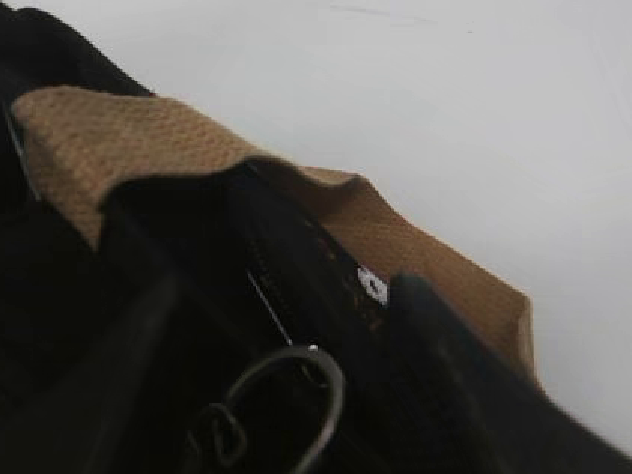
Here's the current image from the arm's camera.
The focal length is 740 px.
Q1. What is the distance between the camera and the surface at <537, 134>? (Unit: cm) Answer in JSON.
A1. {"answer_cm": 34.5}

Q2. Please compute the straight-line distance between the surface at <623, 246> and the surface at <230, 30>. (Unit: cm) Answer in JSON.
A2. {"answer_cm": 20.7}

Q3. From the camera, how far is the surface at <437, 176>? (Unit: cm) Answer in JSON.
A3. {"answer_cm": 33.8}

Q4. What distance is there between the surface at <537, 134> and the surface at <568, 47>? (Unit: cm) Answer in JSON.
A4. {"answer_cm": 5.0}

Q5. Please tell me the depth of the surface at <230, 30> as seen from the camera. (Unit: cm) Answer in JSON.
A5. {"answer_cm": 35.7}

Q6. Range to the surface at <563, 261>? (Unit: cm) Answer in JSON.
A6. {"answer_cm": 32.9}

